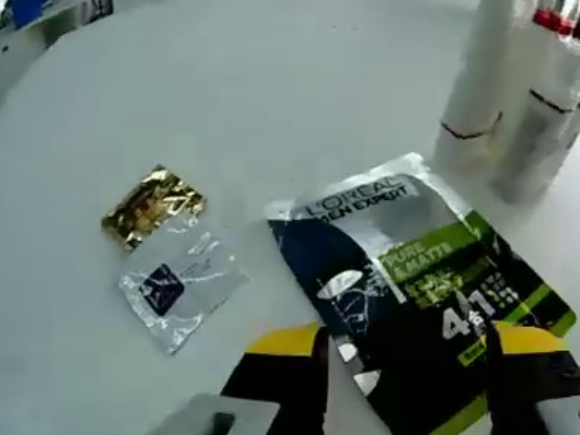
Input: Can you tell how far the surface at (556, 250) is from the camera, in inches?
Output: The camera is separated from the surface at (556, 250) by 6.2 in.
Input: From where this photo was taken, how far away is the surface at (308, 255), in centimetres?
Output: The camera is separated from the surface at (308, 255) by 17.3 cm.
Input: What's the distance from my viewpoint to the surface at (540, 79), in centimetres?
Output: The z-distance from the camera to the surface at (540, 79) is 13.0 cm.
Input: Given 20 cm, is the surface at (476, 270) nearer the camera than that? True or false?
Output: true
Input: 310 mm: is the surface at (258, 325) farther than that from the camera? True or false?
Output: false
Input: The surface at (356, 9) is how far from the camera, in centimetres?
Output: Relative to the camera, the surface at (356, 9) sits at a depth of 54.8 cm.
